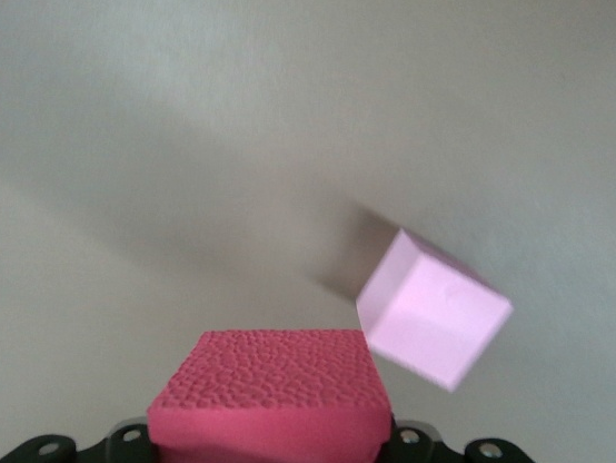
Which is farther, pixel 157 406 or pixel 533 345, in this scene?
pixel 533 345

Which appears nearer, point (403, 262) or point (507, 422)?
point (403, 262)

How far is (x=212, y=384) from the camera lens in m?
0.121

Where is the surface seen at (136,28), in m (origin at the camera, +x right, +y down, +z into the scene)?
(-0.105, -0.124, 0.266)

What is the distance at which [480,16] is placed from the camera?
0.260 m

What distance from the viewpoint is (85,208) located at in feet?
0.954

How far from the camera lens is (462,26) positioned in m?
0.262

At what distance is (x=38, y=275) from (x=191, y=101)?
0.165 m

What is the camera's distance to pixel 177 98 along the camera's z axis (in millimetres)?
274

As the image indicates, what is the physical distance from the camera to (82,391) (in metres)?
0.322

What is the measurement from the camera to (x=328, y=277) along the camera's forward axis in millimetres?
298

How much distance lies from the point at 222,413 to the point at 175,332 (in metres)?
0.216

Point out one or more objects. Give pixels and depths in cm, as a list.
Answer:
- red block (271, 394): 11.5 cm
- loose pink block (433, 308): 23.9 cm

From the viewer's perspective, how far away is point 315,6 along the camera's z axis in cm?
26.1

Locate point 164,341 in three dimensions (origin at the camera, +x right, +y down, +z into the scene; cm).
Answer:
(-10.5, 8.0, 31.1)

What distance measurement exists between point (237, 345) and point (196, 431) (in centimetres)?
4.2

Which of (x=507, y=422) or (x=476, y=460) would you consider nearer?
(x=476, y=460)
